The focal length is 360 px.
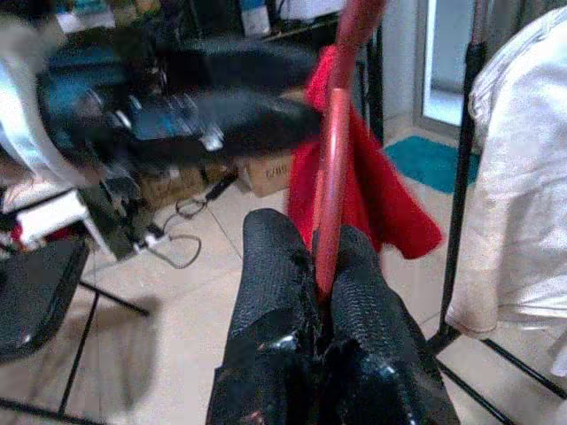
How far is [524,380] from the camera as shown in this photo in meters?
0.816

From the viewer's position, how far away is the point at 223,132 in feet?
0.384

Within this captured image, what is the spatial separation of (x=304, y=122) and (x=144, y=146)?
54 millimetres

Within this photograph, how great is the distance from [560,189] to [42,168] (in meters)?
0.540

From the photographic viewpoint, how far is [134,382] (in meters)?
1.030

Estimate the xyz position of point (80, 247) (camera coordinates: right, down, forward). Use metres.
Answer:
(-0.552, 0.105, 0.960)

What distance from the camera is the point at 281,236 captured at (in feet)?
0.257

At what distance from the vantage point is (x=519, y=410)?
76.8cm

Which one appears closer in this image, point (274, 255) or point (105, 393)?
point (274, 255)

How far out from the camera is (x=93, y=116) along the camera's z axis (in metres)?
0.118

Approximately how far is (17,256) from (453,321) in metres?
1.081

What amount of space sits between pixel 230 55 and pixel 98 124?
72 millimetres

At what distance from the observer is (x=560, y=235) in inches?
17.98

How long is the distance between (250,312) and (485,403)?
92.9 centimetres

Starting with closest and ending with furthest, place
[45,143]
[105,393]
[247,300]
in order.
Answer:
1. [247,300]
2. [45,143]
3. [105,393]

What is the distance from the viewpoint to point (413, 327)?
2.46 inches

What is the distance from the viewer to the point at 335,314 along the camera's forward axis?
6.2 cm

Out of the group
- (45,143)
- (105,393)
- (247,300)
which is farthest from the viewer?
(105,393)

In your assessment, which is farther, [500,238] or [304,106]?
[500,238]

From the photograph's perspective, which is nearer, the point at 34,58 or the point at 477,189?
the point at 34,58

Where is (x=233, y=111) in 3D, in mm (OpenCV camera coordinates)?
(-17, -32, 116)

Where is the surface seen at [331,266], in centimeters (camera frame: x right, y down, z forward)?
(0.9, 1.1, 6.8)
